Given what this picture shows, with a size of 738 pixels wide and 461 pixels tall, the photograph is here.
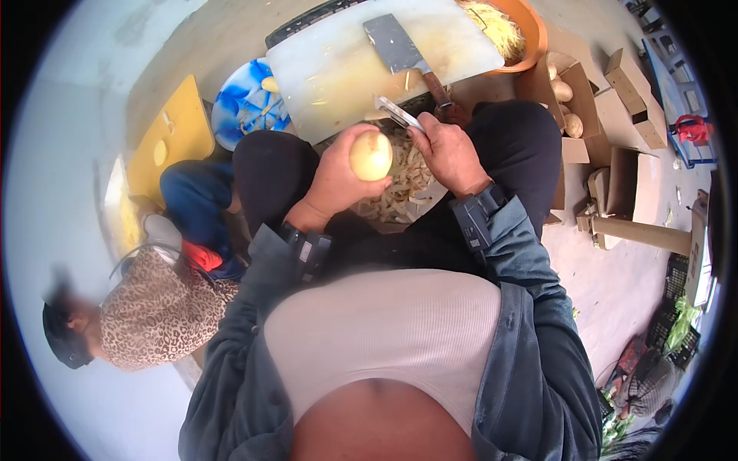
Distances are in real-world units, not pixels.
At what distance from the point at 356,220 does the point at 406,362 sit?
0.911ft

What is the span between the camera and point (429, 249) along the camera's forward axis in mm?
304

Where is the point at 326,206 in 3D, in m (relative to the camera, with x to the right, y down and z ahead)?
(-0.051, -0.023, 0.306)

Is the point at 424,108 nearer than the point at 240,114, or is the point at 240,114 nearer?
the point at 424,108

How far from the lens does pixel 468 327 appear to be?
0.164 meters

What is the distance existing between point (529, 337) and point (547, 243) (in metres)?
0.797

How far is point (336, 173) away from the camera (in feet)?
0.975

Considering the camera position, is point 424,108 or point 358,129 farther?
point 424,108

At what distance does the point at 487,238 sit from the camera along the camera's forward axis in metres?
0.255

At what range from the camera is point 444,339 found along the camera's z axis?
16.1 centimetres

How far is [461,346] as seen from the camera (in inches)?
6.02

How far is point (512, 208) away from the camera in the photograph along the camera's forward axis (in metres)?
0.257

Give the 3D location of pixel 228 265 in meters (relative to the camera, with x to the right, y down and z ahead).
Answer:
(-0.398, 0.121, 0.596)

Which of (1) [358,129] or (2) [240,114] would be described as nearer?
(1) [358,129]

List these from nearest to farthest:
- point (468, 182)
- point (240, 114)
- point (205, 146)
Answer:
point (468, 182), point (205, 146), point (240, 114)

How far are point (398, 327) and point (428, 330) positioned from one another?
24 mm

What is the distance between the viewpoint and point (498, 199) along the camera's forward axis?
261 millimetres

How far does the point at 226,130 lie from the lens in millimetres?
731

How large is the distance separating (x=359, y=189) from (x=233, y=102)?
2.733ft

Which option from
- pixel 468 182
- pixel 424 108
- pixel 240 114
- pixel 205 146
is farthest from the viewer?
pixel 240 114

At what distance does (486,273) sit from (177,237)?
611 millimetres

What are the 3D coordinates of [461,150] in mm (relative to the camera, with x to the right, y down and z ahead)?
(123, -94, 272)

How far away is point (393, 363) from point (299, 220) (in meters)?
0.217
